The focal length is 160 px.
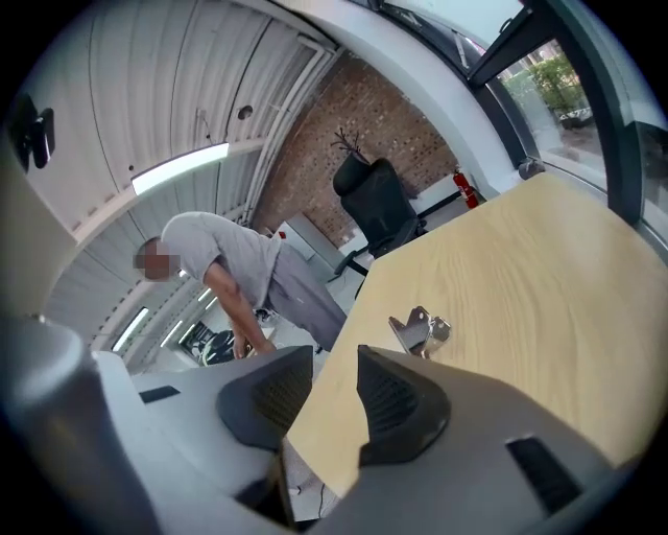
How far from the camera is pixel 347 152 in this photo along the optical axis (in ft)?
6.933

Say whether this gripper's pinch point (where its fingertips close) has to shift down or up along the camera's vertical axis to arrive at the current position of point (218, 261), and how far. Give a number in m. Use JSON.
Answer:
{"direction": "up", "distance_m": 0.080}

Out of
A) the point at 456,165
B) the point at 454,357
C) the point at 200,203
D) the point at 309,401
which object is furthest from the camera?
the point at 200,203

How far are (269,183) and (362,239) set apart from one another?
2.350m

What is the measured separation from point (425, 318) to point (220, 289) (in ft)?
2.058

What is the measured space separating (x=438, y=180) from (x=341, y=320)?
2329 millimetres

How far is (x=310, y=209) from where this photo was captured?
3.126 metres

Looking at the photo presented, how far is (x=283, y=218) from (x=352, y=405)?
12.800 feet

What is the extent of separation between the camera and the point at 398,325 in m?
0.269

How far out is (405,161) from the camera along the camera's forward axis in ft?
6.133

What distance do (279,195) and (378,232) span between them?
292.6 centimetres

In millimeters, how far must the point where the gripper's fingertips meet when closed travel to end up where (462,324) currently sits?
214

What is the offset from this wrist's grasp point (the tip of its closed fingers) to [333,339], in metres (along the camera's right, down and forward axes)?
(-0.004, 0.292, 0.628)

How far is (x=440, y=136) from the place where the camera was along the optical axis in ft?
4.727

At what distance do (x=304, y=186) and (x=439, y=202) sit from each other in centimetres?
238.5

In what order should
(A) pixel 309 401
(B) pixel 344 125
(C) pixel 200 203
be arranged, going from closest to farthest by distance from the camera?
1. (A) pixel 309 401
2. (B) pixel 344 125
3. (C) pixel 200 203

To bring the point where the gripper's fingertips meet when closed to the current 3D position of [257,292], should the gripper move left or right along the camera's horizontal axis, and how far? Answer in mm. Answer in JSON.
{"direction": "left", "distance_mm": 336}

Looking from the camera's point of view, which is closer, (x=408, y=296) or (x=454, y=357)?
(x=454, y=357)

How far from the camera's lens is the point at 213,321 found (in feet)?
12.811

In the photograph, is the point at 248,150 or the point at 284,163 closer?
the point at 248,150

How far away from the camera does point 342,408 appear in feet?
0.756

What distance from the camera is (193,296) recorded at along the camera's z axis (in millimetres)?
3739

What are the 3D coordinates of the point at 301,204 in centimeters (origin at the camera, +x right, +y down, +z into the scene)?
(-72.5, -134.4, 313.2)

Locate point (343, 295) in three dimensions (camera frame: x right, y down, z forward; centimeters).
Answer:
(13.2, 43.4, 254.2)

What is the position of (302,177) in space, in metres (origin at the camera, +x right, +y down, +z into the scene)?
(-0.632, -1.719, 2.699)

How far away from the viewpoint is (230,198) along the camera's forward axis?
9.631ft

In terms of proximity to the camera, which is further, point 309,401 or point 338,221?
point 338,221
